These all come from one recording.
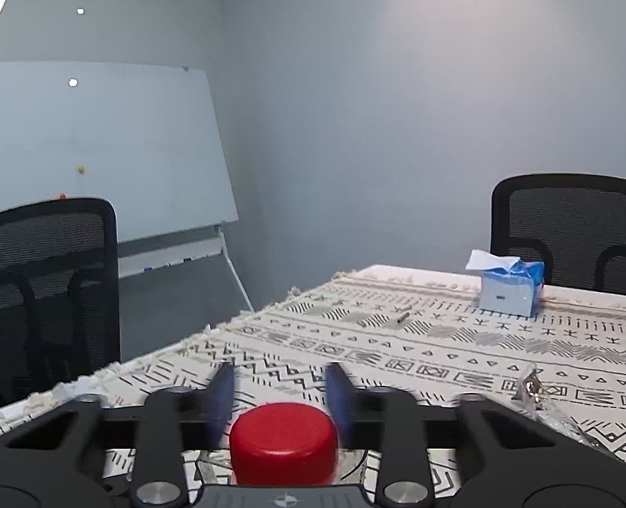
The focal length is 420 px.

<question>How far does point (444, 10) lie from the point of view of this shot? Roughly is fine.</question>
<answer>1.8m</answer>
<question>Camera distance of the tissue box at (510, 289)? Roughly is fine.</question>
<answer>0.7m</answer>
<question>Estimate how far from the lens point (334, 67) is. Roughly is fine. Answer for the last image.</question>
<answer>2.2m</answer>
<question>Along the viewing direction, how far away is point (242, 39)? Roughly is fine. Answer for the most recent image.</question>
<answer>2.6m</answer>
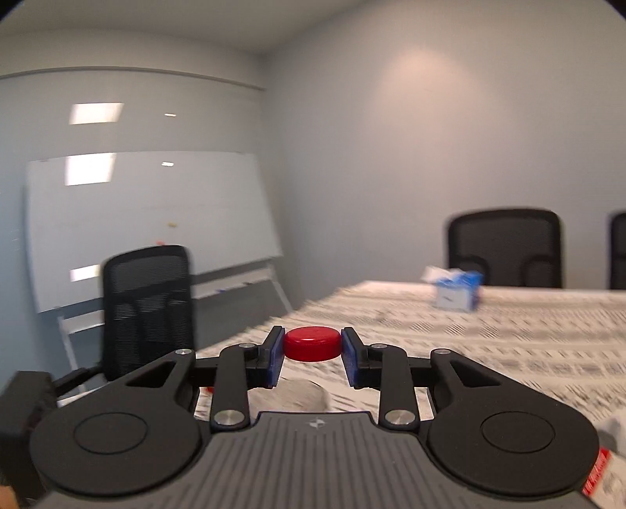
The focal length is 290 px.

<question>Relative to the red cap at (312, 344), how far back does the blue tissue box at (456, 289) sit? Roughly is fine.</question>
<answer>0.6m</answer>
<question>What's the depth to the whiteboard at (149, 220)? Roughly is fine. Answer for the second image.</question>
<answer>1.8m</answer>
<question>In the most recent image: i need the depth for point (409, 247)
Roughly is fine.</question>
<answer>2.0m</answer>
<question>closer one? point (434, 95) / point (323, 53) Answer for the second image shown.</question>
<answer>point (434, 95)</answer>
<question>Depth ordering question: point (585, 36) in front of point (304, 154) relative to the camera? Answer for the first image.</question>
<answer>yep</answer>
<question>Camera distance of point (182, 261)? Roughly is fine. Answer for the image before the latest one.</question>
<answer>2.2m</answer>
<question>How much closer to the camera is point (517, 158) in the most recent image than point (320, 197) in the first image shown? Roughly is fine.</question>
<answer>1.0m</answer>
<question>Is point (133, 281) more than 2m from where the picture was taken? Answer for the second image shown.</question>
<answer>nope</answer>
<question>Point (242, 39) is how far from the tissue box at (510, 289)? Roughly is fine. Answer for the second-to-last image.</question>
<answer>2.6m</answer>
